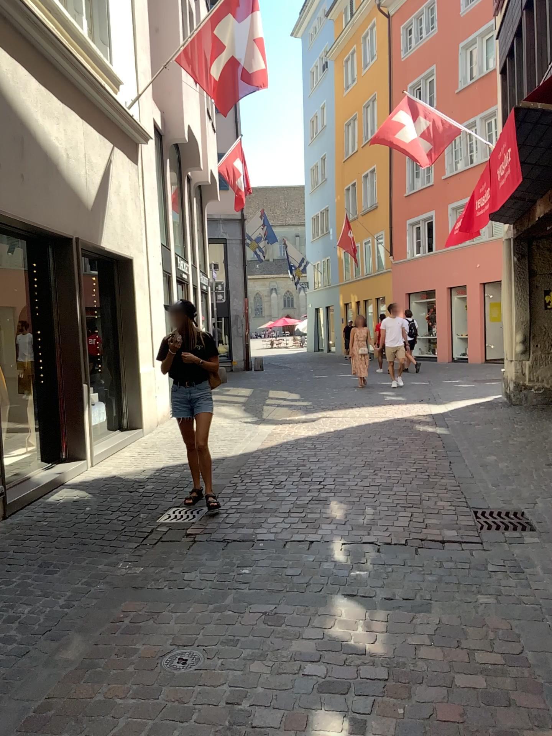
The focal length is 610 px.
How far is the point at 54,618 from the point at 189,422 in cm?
202

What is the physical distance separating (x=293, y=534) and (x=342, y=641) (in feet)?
4.64

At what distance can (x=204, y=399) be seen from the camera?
4.91 meters

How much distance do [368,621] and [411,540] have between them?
114cm

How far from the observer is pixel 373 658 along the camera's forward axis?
2.53 metres

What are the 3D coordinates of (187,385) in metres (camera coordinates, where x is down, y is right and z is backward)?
(0.15, -0.71, -4.86)

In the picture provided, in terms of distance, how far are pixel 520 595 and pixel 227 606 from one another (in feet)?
4.85

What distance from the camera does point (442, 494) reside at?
488 cm

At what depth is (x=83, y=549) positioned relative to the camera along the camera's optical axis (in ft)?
13.0

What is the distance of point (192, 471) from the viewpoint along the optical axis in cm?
486

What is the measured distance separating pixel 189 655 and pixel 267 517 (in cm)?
185

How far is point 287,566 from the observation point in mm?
3559

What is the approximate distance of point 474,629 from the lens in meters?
2.75

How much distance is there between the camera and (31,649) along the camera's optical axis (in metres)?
2.78

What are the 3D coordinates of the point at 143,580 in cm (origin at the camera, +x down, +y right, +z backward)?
(121, -75, -346)

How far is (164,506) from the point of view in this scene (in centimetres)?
482

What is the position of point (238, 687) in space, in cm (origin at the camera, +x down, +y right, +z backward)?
(124, -15, -237)
